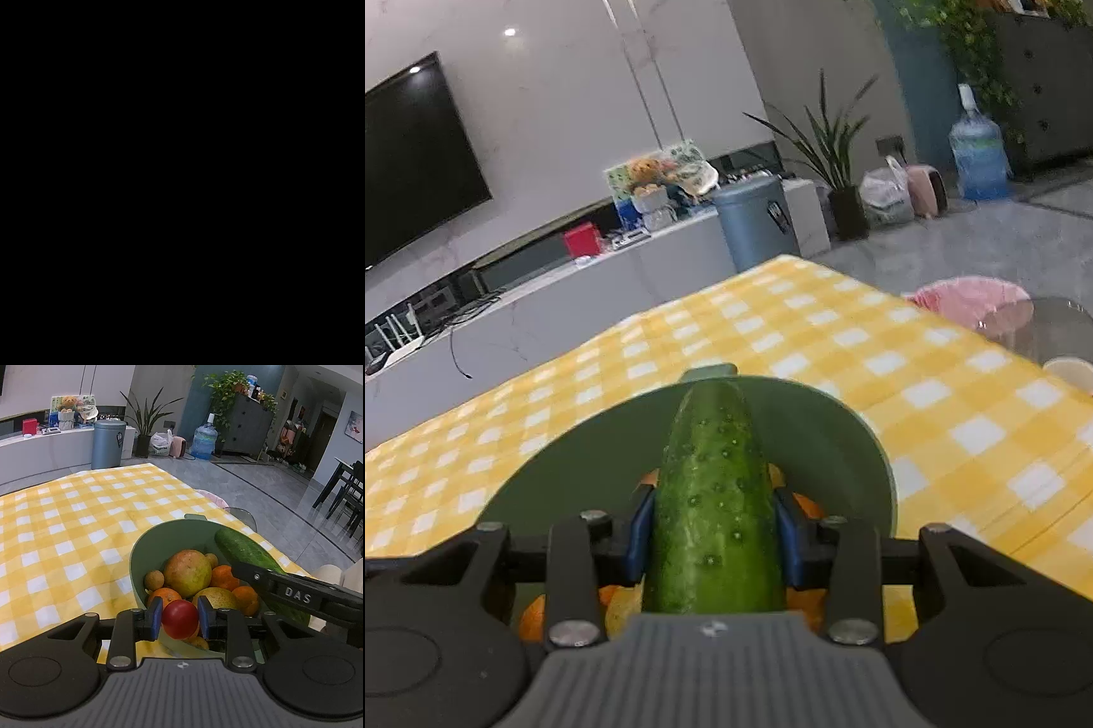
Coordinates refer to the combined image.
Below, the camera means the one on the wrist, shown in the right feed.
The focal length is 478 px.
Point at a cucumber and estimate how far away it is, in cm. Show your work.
Position in the image: (716, 502)
Edge pixels: (656, 497), (773, 497)
Span in the image = 773 - 656 = 117 px
Real span ≈ 2.9 cm
Depth = focal length * real span / span in the image = 478 * 2.9 / 117 = 11.8 cm
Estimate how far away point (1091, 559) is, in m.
0.158
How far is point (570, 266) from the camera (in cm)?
175.2
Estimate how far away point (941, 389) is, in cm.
30.7
